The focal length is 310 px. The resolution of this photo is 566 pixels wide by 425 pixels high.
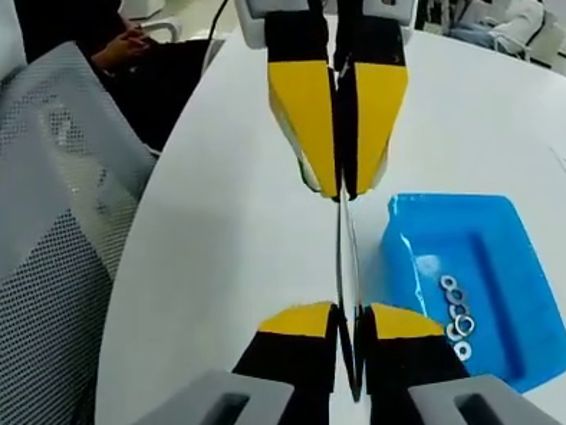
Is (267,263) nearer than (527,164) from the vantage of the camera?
Yes

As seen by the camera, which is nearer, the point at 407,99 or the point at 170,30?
the point at 407,99

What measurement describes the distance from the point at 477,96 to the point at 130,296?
1.899ft

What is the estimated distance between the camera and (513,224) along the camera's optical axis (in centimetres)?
20.6

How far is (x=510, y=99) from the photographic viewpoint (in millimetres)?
434

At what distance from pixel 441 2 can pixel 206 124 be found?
2.230m

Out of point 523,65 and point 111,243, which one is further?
point 523,65

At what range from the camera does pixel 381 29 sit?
0.094 meters

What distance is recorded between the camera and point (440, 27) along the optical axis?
1.731 metres

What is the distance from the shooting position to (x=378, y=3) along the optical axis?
0.305 feet

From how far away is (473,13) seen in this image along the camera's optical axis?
1622 mm

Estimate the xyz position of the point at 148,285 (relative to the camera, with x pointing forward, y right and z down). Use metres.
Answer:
(0.226, -0.111, 0.061)

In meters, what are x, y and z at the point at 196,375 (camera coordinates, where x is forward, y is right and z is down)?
(0.187, -0.067, 0.115)

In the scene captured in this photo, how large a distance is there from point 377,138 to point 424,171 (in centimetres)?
24.8

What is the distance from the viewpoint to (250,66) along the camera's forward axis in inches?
17.08

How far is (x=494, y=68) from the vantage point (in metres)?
0.526

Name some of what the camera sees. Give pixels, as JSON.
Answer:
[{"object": "mesh chair", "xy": [22, 318]}]

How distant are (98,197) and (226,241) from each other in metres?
0.145
